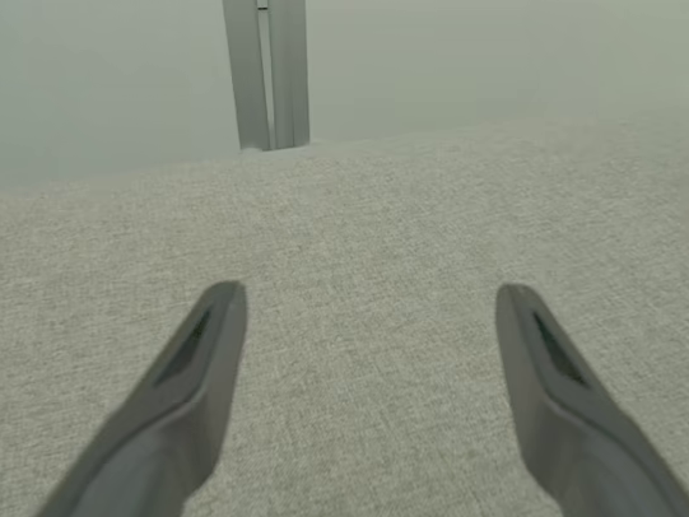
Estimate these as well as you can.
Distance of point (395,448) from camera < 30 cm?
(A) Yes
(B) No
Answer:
(A)
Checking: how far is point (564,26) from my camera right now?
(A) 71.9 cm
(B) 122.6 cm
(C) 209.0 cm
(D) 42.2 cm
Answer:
(A)
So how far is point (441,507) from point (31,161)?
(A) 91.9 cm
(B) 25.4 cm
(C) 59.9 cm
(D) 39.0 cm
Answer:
(C)
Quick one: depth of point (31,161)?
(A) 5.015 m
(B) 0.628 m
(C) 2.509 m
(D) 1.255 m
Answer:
(B)
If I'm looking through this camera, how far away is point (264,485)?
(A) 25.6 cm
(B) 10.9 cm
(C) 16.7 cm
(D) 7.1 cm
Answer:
(C)
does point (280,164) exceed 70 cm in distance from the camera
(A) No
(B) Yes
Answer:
(A)
